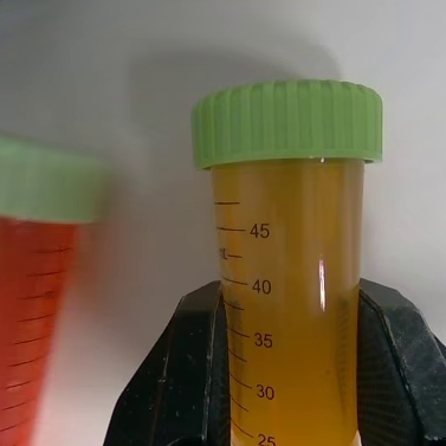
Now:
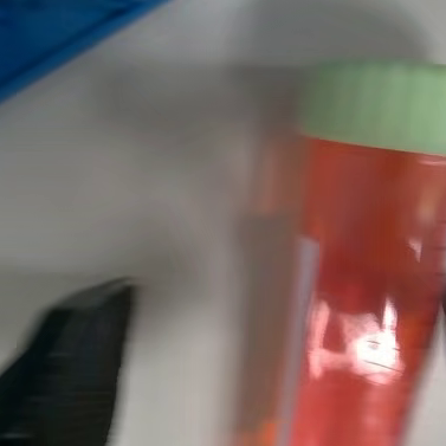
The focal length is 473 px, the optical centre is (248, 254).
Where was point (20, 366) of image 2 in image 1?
on the gripper
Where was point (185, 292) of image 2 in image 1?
out of view
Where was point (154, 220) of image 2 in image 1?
out of view
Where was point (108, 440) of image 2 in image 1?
on the gripper
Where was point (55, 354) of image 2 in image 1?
on the gripper
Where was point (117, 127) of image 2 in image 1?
out of view
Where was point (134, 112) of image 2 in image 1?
out of view
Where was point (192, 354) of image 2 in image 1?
out of view
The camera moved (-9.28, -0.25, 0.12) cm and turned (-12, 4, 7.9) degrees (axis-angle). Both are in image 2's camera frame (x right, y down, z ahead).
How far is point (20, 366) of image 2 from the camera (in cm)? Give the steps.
Same point in image 1: it moves with the camera, so can't triangulate
Depth ~ 6.6 cm
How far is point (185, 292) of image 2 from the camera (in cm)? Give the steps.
Same point in image 1: out of view, so can't triangulate
Depth ~ 10.8 cm
